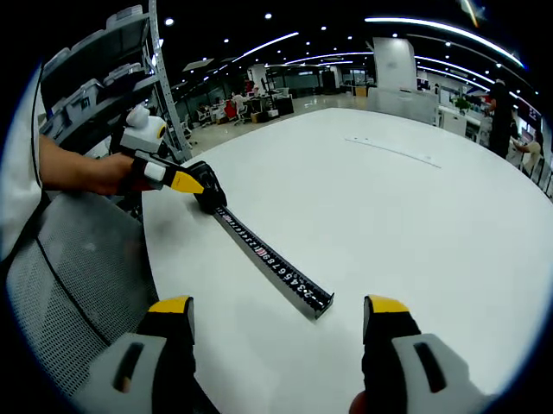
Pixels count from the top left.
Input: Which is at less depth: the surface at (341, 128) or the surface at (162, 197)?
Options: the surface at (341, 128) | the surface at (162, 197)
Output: the surface at (162, 197)
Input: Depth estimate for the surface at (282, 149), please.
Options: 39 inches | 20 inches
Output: 20 inches
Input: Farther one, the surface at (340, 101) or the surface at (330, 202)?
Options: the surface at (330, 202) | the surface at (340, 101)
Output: the surface at (340, 101)
